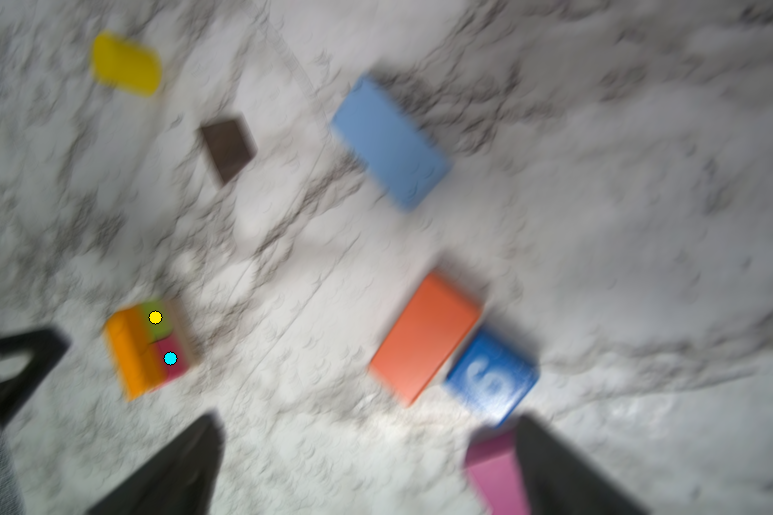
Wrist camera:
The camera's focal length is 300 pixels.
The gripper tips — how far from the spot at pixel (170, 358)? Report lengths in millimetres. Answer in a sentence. The fingertips are 204 mm from the spot at pixel (170, 358).
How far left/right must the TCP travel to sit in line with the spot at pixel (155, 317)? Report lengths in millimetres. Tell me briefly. Just about 164 mm to the left.
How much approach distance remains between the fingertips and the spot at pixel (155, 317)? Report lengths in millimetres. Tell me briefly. Roughly 131 mm.
